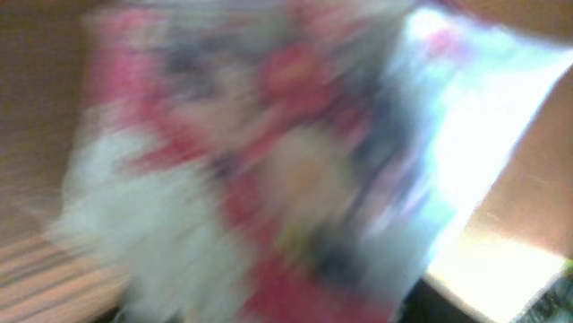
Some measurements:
Input: Estimate the true distance between the surface at x=65, y=261 and the surface at x=515, y=292. Tell me briefly.
Output: The real-world distance between the surface at x=65, y=261 and the surface at x=515, y=292 is approximately 541 millimetres.
Input: Checking: how far is the surface at x=472, y=262 from my camera right now? Tell me briefly.
Output: From the viewpoint of this photo, the surface at x=472, y=262 is 331 millimetres away.
Input: Please tell me the depth of the surface at x=15, y=309 as seen from the camera. Tell me briefly.
Output: In camera coordinates, the surface at x=15, y=309 has a depth of 127 millimetres.
